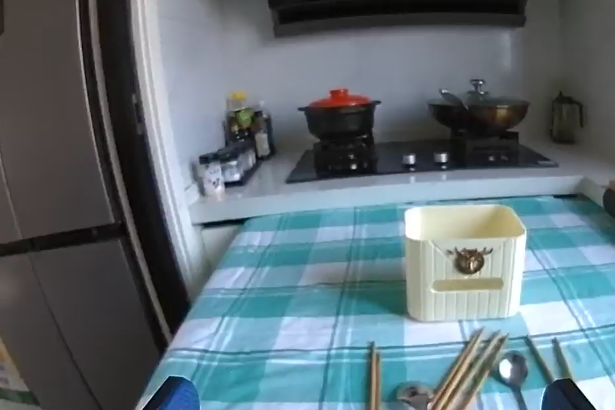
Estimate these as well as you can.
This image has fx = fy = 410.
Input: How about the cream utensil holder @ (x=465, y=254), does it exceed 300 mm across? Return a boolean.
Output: false
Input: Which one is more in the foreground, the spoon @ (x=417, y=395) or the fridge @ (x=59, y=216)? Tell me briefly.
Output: Looks like the spoon.
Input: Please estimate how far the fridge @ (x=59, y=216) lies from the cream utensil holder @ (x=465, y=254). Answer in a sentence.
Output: That's roughly 1067 mm.
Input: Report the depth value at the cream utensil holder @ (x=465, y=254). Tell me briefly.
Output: Depth: 508 mm.
